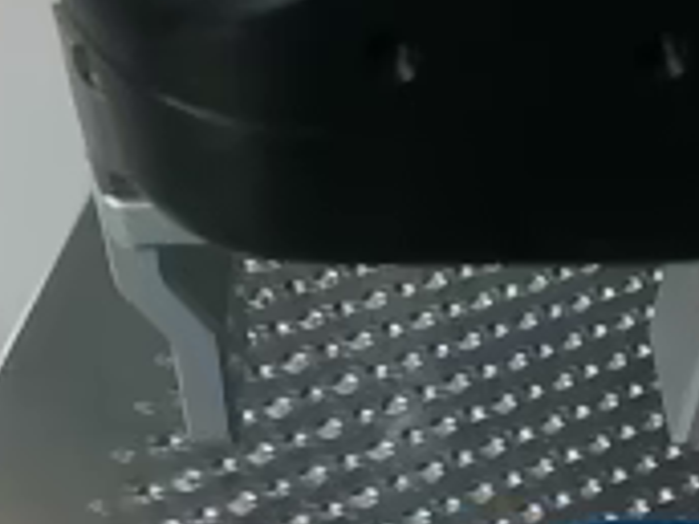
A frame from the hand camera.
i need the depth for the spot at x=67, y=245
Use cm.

45.3 centimeters

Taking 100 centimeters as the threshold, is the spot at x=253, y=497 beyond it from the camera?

Nope

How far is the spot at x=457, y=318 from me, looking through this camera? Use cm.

48.7 centimeters

